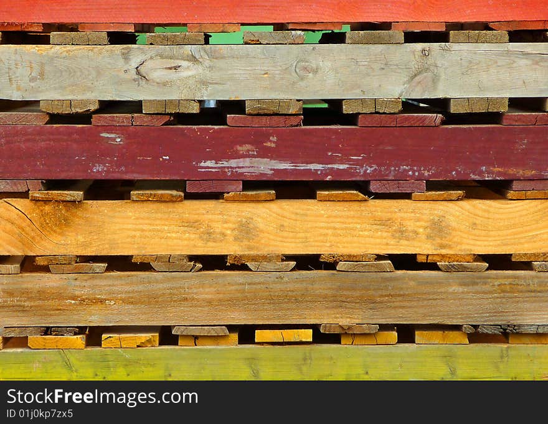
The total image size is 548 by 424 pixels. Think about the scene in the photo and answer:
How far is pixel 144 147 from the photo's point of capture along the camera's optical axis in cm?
344

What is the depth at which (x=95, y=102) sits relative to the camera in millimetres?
3395

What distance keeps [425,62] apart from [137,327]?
216 cm

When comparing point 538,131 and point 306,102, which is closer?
point 538,131

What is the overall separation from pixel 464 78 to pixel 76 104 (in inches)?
79.0

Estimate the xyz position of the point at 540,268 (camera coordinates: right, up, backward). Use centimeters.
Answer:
(146, -31, -360)

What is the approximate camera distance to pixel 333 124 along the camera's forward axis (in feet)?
12.4

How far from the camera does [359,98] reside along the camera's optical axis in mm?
3422

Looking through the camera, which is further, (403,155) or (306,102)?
(306,102)

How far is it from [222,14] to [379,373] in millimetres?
2132

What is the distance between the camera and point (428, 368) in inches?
146

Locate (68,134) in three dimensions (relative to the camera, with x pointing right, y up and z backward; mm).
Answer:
(-1068, 402, -3428)

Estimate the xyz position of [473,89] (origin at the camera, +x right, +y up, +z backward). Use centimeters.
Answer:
(104, 64, -343)

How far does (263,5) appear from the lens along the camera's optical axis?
3.36m

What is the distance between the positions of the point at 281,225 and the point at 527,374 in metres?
1.64

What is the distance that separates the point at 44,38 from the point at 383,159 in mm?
2370

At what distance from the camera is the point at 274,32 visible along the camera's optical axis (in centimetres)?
338

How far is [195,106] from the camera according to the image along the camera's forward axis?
3.42 metres

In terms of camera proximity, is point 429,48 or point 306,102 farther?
point 306,102

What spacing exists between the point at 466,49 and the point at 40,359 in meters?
2.84

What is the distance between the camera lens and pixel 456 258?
3.61 m
